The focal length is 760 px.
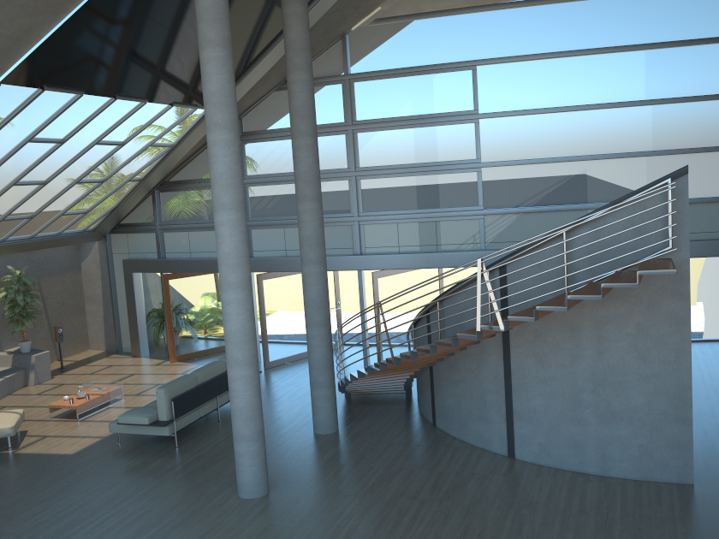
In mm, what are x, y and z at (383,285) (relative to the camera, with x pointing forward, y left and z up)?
(14670, -456, -305)

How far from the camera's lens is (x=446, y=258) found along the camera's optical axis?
1421cm

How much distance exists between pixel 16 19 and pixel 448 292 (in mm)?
6230

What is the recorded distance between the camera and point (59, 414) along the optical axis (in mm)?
13310

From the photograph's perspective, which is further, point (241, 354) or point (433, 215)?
point (433, 215)

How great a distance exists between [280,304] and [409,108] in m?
4.82

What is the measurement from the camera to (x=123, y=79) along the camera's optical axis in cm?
1130

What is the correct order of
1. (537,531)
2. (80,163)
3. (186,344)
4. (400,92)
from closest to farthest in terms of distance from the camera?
(537,531), (80,163), (400,92), (186,344)

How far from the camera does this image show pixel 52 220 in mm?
15236

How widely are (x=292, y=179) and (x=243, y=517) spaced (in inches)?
319

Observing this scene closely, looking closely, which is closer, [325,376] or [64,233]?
[325,376]

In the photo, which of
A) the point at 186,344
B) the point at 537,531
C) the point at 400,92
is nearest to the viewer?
the point at 537,531

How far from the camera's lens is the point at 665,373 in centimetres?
861

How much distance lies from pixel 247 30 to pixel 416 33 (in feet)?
11.8

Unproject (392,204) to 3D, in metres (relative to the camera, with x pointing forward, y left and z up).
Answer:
(14.69, -0.64, 1.25)

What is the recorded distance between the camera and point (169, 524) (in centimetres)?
861

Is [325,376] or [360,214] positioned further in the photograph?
[360,214]

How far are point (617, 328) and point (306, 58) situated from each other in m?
5.60

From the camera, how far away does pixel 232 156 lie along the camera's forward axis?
8.72 meters

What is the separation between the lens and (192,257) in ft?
54.9

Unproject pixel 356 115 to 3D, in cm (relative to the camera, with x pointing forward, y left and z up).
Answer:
(1469, 6, 299)

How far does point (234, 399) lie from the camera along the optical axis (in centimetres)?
904

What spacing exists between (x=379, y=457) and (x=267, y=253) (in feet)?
21.9
